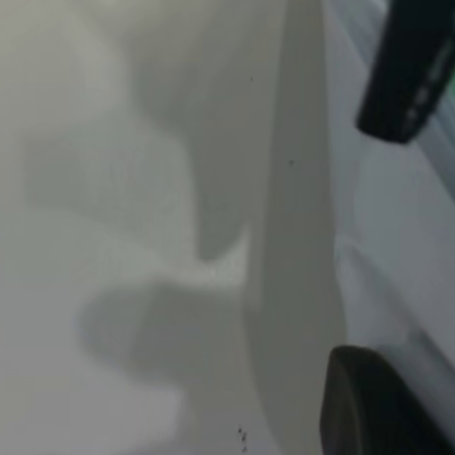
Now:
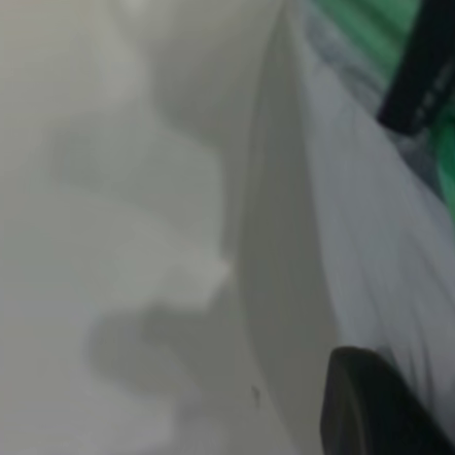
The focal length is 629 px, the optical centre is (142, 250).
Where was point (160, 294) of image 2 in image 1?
[130, 324]
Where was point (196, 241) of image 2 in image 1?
[170, 261]
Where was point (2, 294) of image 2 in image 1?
out of view
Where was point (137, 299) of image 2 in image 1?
[104, 330]
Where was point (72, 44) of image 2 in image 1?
[19, 37]
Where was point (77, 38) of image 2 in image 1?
[25, 30]
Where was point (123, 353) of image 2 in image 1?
[90, 394]
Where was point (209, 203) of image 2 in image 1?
[183, 216]
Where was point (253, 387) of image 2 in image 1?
[241, 427]
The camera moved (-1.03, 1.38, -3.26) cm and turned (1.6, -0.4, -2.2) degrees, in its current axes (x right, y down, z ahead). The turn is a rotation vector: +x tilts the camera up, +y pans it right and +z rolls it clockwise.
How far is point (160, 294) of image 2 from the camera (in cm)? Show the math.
Same point in image 1: (130, 324)
Lens distortion: small
Corrected for the turn = (130, 324) rotated by (-1.6, 0.4, 2.2) degrees = (131, 341)
Disparity in y = 341 − 294 = 47 px
Pixels from centre = 341 − 250 = 91 px
Depth = (focal length × move down − pixels from centre × move ahead) ÷ disparity = (629 × 1.38 − 91 × (-3.26)) ÷ 47 = (868.02 − (-296.66)) ÷ 47 = 1164.68 ÷ 47 = 24.8 cm
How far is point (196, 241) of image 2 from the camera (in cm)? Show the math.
Same point in image 1: (170, 261)
Lens distortion: small
Corrected for the turn = (170, 261) rotated by (-1.6, 0.4, 2.2) degrees = (174, 280)
Disparity in y = 280 − 241 = 39 px
Pixels from centre = 280 − 250 = 30 px
Depth = (focal length × move down − pixels from centre × move ahead) ÷ disparity = (629 × 1.38 − 30 × (-3.26)) ÷ 39 = (868.02 − (-97.8)) ÷ 39 = 965.82 ÷ 39 = 24.8 cm
